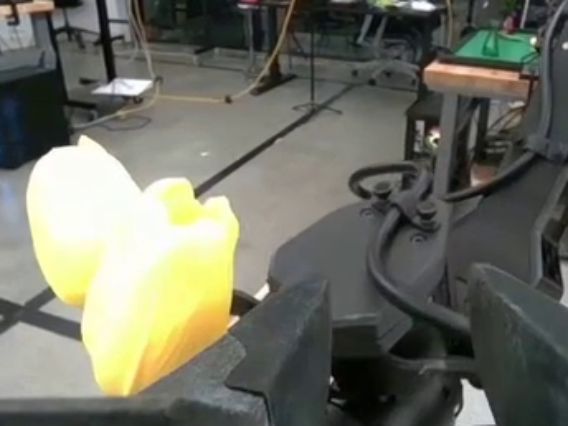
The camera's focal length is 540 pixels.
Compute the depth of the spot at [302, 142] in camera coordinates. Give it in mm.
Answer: 3468 millimeters
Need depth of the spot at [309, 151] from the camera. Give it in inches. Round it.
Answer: 132 inches
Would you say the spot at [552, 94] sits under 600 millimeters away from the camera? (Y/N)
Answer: Y
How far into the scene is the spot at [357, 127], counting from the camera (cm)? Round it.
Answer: 370 centimeters
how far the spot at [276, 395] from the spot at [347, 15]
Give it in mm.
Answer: 4670 millimeters
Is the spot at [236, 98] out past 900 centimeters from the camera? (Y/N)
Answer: N
